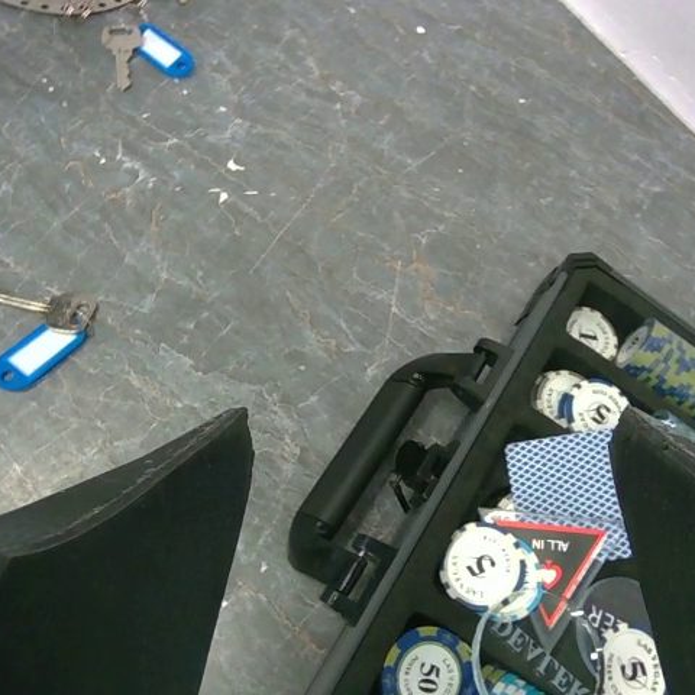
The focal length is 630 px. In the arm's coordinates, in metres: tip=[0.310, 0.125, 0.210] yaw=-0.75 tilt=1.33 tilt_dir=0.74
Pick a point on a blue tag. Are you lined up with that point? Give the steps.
Blue tag: pixel (28, 361)
Going straight down, the gripper lands at: (327, 530)
Gap right in the picture ~ -0.154 m
Gap up in the picture ~ 0.080 m
Picture right, in the arm's axes = (cos(yaw), sin(yaw)) = (cos(-0.75), sin(-0.75)) = (0.732, -0.682)
Picture up, in the arm's axes = (-sin(yaw), cos(yaw)) = (0.682, 0.732)
Move = gap right * picture right + gap up * picture up = -0.154 * (0.732, -0.682) + 0.080 * (0.682, 0.732) = (-0.058, 0.164) m
New position = tip + move = (0.310, 0.125) + (-0.058, 0.164) = (0.252, 0.289) m
Length of the move = sqrt((-0.058)**2 + 0.164**2) = 0.174 m
Lined up (within 0.02 m)? 0.174 >= 0.02, so no
